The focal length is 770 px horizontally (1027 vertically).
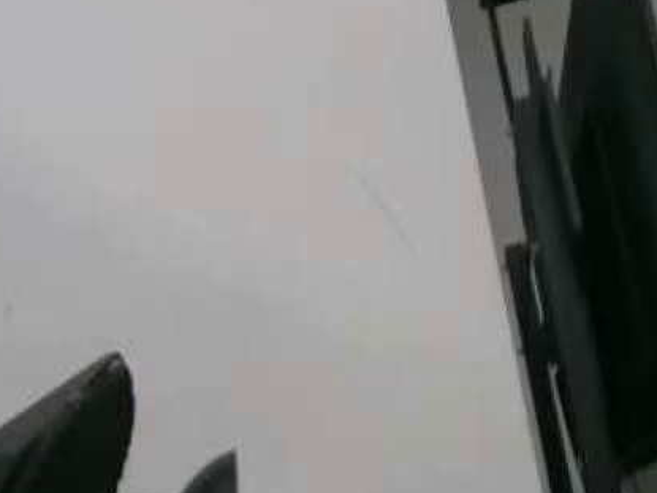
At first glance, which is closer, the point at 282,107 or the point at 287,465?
the point at 287,465

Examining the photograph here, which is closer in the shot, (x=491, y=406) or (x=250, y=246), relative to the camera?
(x=491, y=406)

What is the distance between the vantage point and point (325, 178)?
39.34 inches

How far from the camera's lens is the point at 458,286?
3.051ft

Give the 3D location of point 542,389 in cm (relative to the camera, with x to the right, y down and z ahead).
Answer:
(41.3, 20.6, 144.8)

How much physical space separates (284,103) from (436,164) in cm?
21.3

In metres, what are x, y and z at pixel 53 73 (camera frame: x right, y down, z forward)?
(-0.382, -0.180, 1.115)

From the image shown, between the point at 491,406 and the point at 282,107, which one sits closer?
the point at 491,406

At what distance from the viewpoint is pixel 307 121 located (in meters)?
1.02

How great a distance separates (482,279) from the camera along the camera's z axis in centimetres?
92.5

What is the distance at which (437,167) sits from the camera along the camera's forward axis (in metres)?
0.97

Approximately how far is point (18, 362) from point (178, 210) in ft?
0.83

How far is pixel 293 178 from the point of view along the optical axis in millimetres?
1008

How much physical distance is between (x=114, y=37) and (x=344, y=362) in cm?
48.6

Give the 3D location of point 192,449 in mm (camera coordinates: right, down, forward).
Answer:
(-163, 187, 950)

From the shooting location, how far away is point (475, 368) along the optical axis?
90.2 centimetres

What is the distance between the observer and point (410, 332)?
0.93m

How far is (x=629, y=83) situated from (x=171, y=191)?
0.59 m

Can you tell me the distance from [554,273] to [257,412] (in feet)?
1.38

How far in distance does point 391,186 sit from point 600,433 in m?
0.36

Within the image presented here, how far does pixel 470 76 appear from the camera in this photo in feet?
10.78
